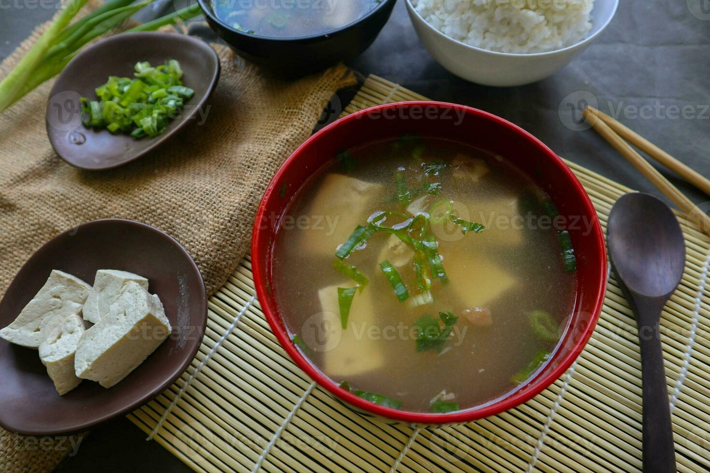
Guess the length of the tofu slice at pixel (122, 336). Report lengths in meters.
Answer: about 0.041 meters
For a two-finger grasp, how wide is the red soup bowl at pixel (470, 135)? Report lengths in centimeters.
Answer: about 13.1 centimeters
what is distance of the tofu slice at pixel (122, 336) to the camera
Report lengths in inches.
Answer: about 9.7 inches
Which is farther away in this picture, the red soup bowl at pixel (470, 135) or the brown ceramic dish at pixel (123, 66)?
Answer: the brown ceramic dish
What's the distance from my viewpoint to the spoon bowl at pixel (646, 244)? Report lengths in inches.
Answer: about 11.0 inches
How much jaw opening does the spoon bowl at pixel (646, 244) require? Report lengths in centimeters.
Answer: about 3.2 centimeters
